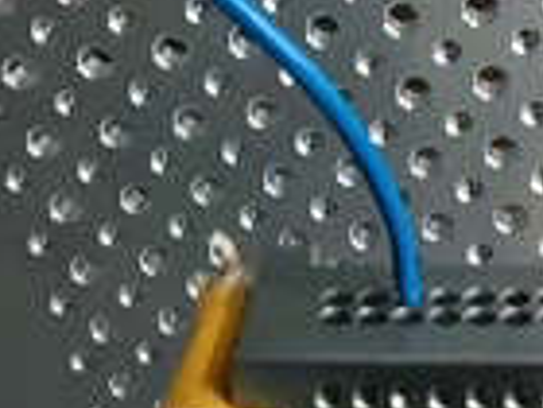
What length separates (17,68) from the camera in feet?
1.027

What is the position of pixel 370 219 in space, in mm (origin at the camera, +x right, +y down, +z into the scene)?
(27, 4, 318)

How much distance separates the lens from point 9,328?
35.3 cm

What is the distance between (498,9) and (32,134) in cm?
12.8

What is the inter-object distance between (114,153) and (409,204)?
80 millimetres

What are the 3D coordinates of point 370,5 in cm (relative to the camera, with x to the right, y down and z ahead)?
(2.4, -4.9, 28.8)

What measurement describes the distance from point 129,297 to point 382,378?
0.237m

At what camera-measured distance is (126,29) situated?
303 mm

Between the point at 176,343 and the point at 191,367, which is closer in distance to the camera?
the point at 191,367

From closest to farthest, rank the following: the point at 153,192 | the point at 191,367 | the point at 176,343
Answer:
the point at 191,367, the point at 153,192, the point at 176,343

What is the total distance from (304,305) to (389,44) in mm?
180

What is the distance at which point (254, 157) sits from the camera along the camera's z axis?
31.3 centimetres

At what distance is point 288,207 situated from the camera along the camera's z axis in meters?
0.319

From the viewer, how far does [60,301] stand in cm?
34.8

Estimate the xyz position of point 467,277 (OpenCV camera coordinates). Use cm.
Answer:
(2.1, 0.8, 12.2)

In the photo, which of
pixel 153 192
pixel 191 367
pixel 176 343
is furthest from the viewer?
pixel 176 343

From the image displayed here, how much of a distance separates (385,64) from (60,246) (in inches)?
4.22

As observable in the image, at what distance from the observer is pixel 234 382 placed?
0.383 ft

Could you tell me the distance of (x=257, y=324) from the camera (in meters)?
0.119

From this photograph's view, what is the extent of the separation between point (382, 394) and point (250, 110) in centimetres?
20.0

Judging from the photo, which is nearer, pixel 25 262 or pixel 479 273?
pixel 479 273

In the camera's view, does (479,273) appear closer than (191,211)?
Yes

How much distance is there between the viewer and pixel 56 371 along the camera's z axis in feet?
1.173
